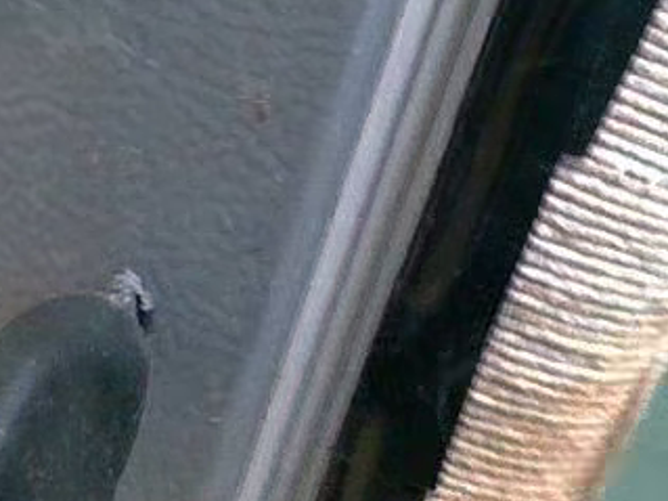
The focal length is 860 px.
Q: How far from the camera would you say point 461,351 is? Use millimetres.
A: 93 millimeters
Q: What's the z-distance of point 225,315 from the camera? Use millimetres.
A: 103 millimeters
Q: Let me know whether point 518,242 is farther from the camera than 200 millimeters. Yes or no?
A: no
Q: what depth is point 329,63 at
Use millimetres.
A: 92 millimeters
Q: Can you measure point 250,193 to point 329,63? Use millimetres.
A: 17 millimeters
Q: Find the distance between point 250,193 and the camera. Use millimetres.
A: 98 millimeters
Q: i need the depth for point 172,361
Use millimetres.
A: 106 millimeters
